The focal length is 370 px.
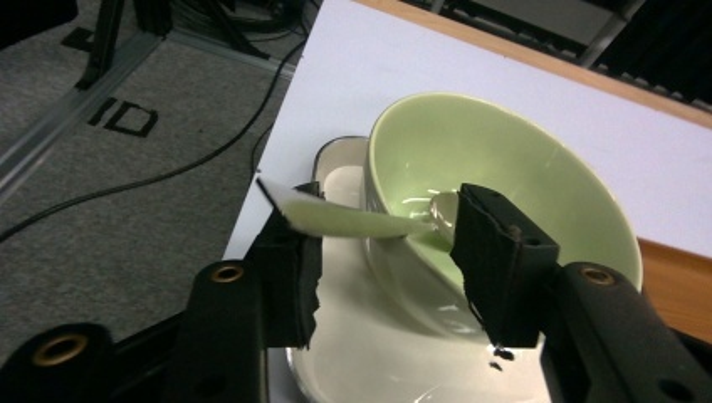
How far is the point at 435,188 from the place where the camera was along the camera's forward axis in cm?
20.5

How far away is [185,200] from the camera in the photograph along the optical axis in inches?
34.20

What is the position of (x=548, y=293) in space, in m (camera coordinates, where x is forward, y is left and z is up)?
(0.074, -0.039, -0.018)

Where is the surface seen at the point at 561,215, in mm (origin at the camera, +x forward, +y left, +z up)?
(183, -104, -7)

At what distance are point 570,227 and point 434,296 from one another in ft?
0.320

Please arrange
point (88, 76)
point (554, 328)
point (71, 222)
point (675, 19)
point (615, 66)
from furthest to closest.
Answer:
point (615, 66) > point (675, 19) > point (88, 76) > point (71, 222) > point (554, 328)

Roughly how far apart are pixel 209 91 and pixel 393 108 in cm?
109.0

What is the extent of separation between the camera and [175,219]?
834mm

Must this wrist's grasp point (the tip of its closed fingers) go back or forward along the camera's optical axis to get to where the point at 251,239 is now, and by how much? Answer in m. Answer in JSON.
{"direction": "forward", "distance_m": 0.062}

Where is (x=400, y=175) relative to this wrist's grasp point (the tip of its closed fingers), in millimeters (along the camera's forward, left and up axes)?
(76, -13, 21)

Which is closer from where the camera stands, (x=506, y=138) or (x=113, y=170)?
(x=506, y=138)

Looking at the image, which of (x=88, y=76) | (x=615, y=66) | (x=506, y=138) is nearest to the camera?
(x=506, y=138)

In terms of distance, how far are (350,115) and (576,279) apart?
209 mm

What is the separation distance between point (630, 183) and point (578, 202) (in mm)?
180

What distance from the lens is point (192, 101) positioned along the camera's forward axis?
106.0 cm

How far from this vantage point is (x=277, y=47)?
4.358 feet

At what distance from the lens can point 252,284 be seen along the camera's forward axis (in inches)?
2.66

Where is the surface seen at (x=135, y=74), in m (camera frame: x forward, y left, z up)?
(1.056, 0.645, 0.372)

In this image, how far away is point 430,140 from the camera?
0.189m

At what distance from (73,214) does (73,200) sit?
0.112 feet

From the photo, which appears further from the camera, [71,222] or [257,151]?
[257,151]

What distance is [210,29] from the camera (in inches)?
47.79

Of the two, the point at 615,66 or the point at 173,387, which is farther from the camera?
the point at 615,66

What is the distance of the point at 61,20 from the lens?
908 millimetres

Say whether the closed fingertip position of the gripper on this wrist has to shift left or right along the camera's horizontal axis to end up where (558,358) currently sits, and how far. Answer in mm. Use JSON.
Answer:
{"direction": "right", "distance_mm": 29}

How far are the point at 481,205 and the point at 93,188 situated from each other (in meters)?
0.961

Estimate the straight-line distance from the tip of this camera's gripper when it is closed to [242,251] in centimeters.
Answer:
8.6
